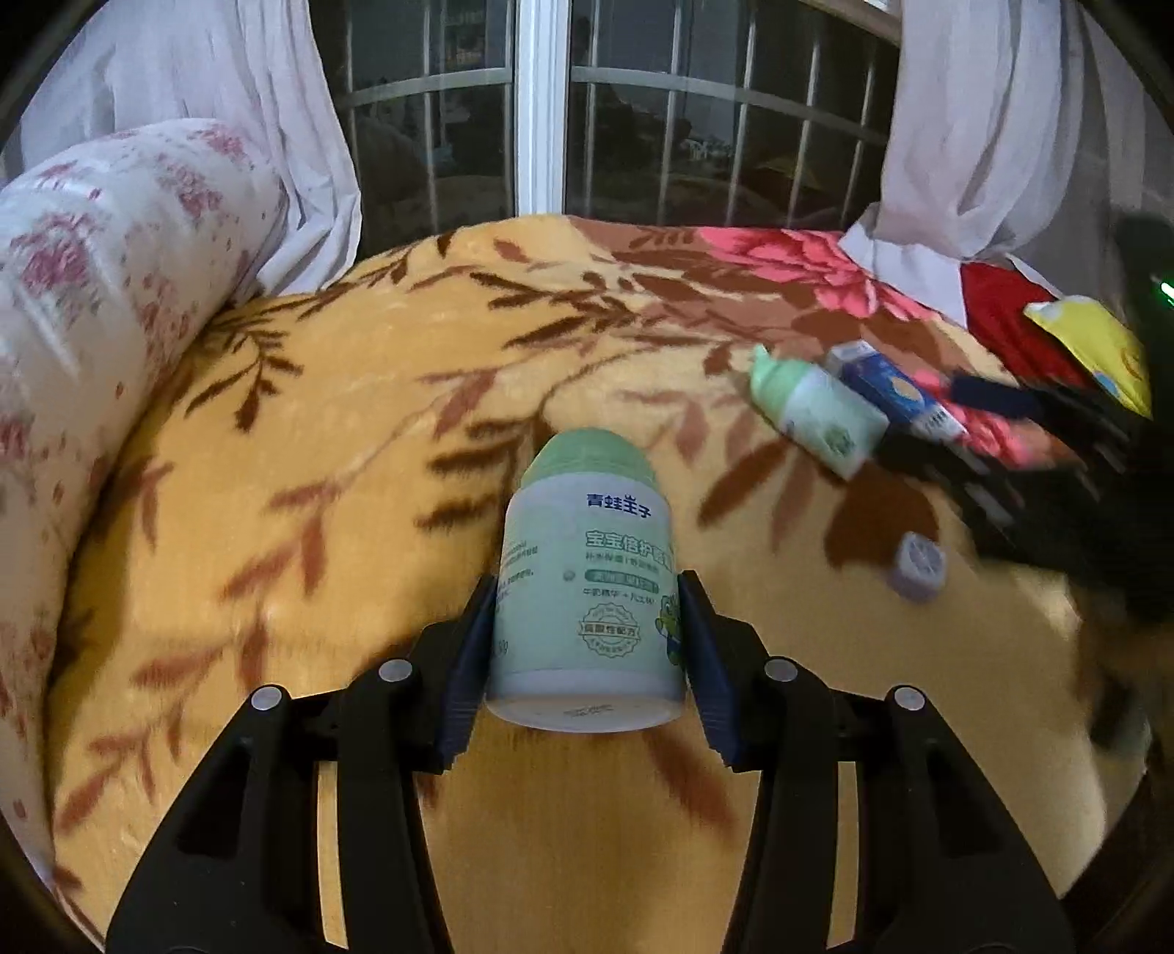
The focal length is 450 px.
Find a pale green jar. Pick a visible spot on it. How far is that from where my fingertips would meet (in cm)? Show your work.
Where the fingertips would meet: pixel (589, 594), depth ~ 13.1 cm
Pale green jar: pixel (588, 588), depth ~ 9.3 cm
Forward = object depth - fingertip depth = 9.3 - 13.1 = -3.8 cm
Right of the fingertips ~ 0.0 cm
Down from the fingertips ~ -1.1 cm
Distance = sqrt(forward**2 + right**2 + down**2) = sqrt((-3.8)**2 + 0.0**2 + (-1.1)**2) = 4.0 cm
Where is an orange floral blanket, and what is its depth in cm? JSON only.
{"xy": [331, 456], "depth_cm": 22.6}
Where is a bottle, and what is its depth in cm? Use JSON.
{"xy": [815, 415], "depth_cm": 23.0}
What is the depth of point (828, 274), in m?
0.451
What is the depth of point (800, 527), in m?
0.221
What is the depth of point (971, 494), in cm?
10.4
